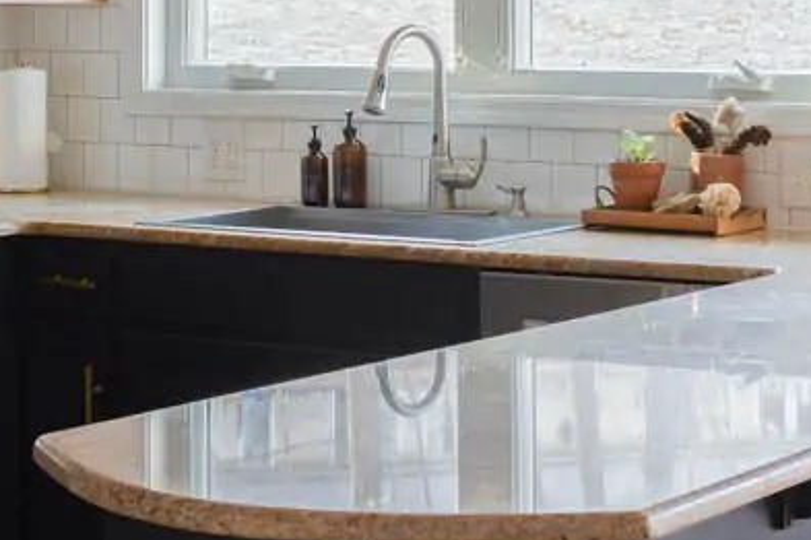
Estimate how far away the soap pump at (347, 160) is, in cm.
544.9
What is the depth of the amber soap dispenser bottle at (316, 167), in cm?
547.7
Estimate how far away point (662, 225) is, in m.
4.81
